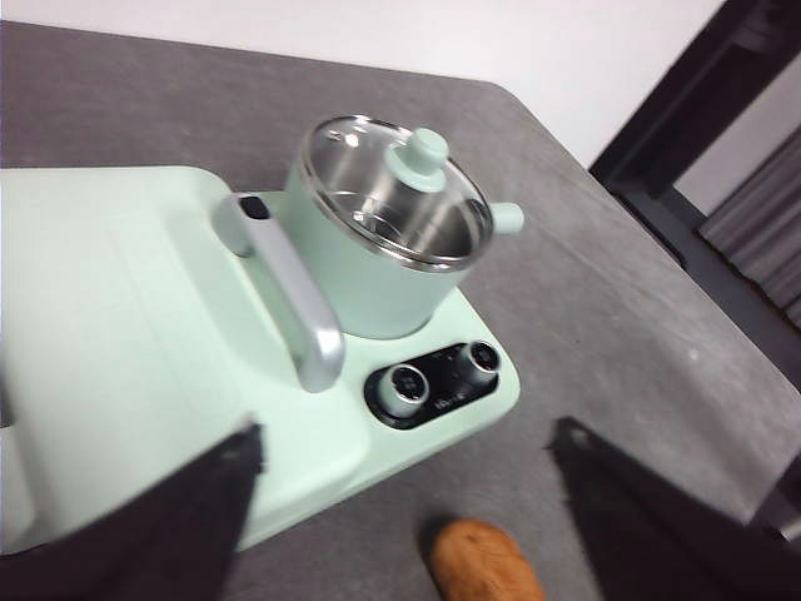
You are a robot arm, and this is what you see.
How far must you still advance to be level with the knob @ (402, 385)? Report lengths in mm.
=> 243 mm
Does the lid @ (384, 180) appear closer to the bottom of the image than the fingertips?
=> no
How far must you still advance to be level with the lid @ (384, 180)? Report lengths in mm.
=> 307 mm
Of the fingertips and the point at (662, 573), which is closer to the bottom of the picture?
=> the point at (662, 573)
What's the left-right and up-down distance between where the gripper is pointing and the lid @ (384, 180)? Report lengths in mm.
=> left 19 mm, up 9 mm
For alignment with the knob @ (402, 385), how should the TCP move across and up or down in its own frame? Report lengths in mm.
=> left 6 mm, down 121 mm
